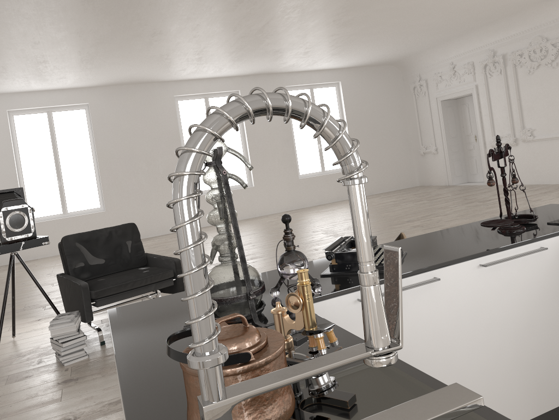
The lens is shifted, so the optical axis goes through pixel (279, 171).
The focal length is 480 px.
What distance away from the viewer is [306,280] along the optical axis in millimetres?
956

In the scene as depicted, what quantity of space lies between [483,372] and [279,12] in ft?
22.6

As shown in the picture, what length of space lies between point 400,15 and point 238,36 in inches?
123

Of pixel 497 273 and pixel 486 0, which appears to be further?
pixel 486 0

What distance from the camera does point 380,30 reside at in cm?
1025

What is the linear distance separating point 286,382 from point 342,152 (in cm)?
20

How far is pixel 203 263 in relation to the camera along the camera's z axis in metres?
0.38

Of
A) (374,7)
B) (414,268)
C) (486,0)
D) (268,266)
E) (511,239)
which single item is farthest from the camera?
(486,0)

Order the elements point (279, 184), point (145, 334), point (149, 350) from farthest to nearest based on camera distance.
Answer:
point (279, 184) > point (145, 334) > point (149, 350)

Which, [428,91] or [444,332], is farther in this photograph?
[428,91]

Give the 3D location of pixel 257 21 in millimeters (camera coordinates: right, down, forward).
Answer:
(-378, -2562, 8244)

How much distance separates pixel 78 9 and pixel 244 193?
7243 mm

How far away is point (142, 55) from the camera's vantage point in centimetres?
938

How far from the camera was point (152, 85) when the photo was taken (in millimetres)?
12157

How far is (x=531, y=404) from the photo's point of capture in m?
2.15

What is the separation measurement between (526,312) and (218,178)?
1.54m

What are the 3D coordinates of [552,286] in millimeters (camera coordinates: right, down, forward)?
(1260, 532, 2226)

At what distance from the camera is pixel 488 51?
38.6 feet

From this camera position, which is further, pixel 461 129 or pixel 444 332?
pixel 461 129

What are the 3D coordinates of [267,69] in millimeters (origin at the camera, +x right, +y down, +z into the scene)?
(-308, -2665, 12680)

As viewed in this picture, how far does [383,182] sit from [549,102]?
524cm

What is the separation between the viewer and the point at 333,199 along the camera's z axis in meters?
13.9

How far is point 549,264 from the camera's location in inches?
87.5
